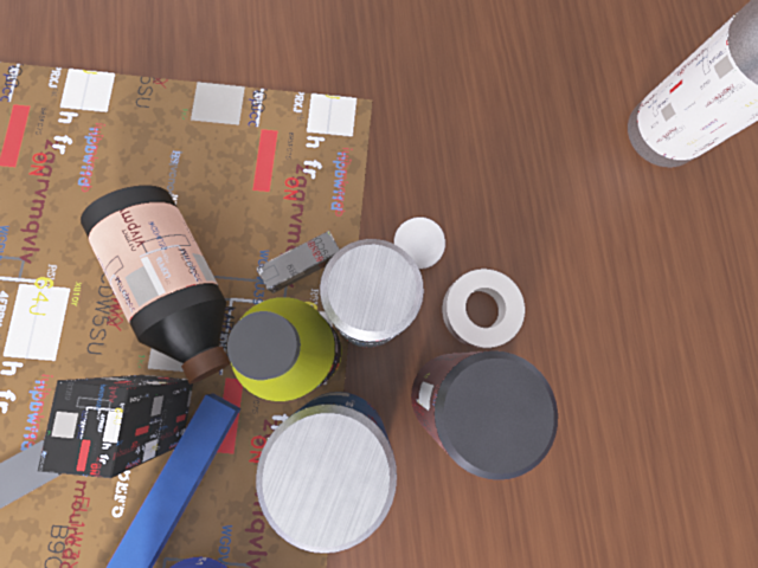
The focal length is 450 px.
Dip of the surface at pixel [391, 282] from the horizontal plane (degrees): 0
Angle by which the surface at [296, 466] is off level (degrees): 0
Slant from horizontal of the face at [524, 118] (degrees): 0
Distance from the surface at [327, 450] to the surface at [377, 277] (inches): 4
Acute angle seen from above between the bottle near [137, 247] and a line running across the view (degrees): 60
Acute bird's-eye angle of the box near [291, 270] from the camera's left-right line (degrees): 29
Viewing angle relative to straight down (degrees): 10
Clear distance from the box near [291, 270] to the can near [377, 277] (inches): 1
